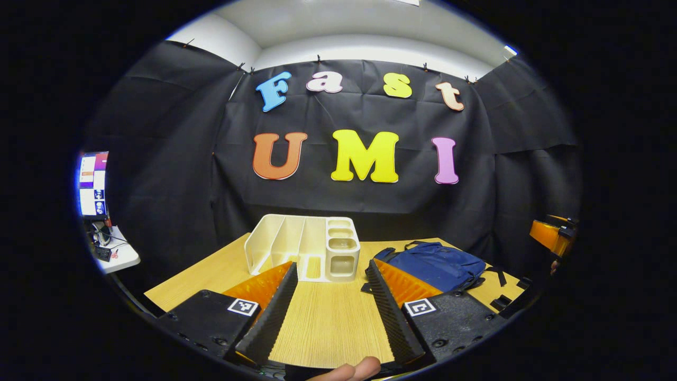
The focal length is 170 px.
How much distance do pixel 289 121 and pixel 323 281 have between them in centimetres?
87.6

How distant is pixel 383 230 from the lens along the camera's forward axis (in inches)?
32.93

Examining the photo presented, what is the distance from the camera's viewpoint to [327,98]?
0.825 meters

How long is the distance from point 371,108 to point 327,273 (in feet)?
3.033

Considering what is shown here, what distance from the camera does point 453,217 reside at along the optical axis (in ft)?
2.374

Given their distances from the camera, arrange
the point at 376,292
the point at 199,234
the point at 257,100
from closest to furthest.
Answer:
the point at 376,292
the point at 199,234
the point at 257,100

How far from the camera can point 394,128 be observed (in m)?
0.828

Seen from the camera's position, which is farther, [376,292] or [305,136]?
[305,136]

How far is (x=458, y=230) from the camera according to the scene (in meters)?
0.694

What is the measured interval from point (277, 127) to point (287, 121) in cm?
6.9

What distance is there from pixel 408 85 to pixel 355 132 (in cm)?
56.2

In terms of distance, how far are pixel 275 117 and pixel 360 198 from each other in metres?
0.701

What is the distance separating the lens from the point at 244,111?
79.3 cm

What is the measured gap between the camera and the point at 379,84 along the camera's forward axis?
0.822 m

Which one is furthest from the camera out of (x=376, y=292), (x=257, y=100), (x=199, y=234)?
(x=257, y=100)

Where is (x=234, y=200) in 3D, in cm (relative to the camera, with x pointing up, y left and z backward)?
(-4.9, 58.4, -82.3)

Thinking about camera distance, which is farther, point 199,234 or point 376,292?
point 199,234

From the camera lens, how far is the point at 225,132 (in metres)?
0.779

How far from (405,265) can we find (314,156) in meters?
0.705

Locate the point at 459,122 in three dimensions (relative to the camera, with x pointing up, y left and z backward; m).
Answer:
(0.491, -0.751, -0.742)

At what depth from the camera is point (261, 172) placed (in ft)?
2.701

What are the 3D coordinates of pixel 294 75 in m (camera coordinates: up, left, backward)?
(0.868, 0.278, -0.810)

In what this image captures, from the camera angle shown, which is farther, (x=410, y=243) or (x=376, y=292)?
(x=410, y=243)
